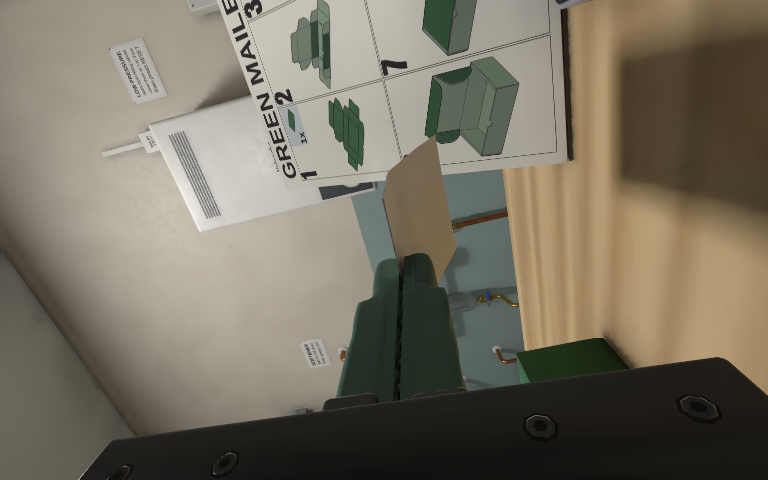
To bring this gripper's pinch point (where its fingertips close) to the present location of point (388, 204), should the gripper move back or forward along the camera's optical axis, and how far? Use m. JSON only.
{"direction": "back", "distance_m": 0.020}

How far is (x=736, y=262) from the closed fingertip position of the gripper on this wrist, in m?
0.138

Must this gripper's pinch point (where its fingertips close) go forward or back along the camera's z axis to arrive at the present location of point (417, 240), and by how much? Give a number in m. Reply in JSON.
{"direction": "forward", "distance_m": 0.033}

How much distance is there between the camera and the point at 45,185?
1.518 meters

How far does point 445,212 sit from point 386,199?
108mm

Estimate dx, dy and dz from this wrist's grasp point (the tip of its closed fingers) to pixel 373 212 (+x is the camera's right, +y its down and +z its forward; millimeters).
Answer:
(-55, -134, 1419)

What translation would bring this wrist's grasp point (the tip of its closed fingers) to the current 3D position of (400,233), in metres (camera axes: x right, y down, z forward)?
(-0.003, -0.018, 0.008)

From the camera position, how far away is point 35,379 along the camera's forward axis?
5.399 ft

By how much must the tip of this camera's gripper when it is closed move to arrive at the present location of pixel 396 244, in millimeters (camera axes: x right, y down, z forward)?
(-5, -14, -17)

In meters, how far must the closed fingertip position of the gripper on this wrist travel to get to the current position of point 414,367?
0.066

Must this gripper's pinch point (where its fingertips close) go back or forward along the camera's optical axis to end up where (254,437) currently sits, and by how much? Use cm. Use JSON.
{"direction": "back", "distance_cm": 8.8}

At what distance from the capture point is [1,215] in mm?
1567

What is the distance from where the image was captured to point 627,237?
8.98 inches

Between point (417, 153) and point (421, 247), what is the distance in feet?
0.162

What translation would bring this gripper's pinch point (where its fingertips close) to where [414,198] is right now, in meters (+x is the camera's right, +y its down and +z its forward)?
(0.006, -0.036, 0.033)

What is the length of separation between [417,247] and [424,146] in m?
0.058

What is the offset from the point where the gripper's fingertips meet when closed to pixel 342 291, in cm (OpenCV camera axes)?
(-20.5, 22.7, 156.9)

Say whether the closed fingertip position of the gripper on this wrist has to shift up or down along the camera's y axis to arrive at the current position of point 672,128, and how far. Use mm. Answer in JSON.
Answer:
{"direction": "up", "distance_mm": 68}

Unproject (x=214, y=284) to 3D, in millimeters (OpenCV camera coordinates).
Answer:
(-791, 208, 1702)

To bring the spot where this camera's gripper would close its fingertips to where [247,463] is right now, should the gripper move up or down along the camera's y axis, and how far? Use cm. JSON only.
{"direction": "down", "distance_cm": 2.1}
